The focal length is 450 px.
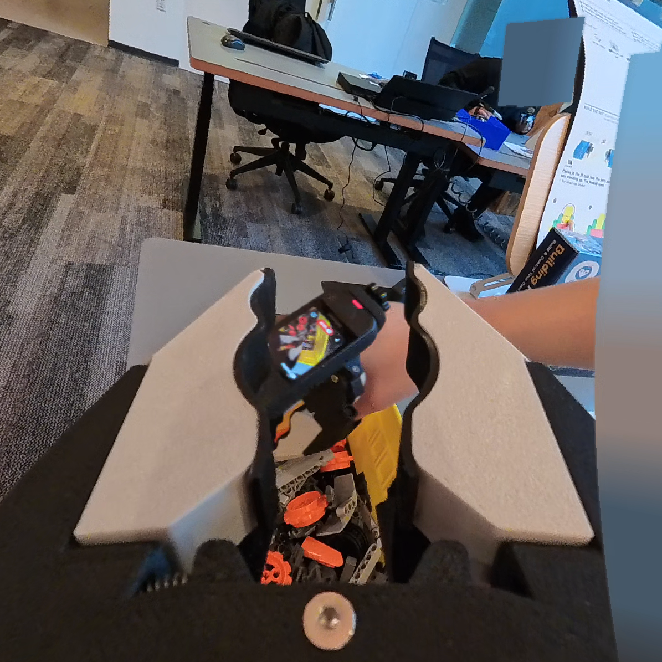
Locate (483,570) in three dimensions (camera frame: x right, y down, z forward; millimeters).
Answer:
(23, 35, 67)

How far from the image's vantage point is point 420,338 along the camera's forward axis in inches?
3.99

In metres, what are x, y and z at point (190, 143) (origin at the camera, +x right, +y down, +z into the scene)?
(-0.868, -1.189, 2.757)

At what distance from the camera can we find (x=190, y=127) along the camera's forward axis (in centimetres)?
297.1

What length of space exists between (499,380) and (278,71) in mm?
1843

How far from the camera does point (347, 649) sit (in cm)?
5.0

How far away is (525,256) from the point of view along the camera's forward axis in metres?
0.642

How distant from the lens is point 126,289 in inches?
63.63

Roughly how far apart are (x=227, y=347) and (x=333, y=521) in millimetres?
321

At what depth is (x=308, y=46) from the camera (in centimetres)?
219.4

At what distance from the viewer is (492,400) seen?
0.084 m

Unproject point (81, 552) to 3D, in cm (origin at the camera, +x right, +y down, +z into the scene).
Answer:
(-3.4, 3.0, 6.4)

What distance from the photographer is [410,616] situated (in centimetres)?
5.2

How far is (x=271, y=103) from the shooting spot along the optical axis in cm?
159.5

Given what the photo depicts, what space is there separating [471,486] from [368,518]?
1.168ft

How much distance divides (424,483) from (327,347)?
0.197 meters
